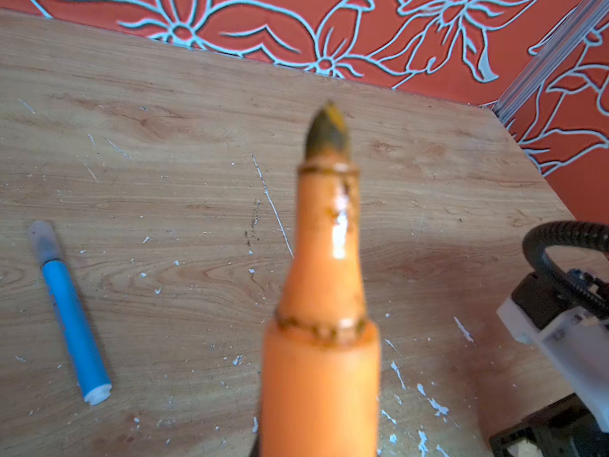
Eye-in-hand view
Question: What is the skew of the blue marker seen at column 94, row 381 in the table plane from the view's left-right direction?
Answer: 54 deg

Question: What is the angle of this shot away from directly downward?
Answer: 42 deg

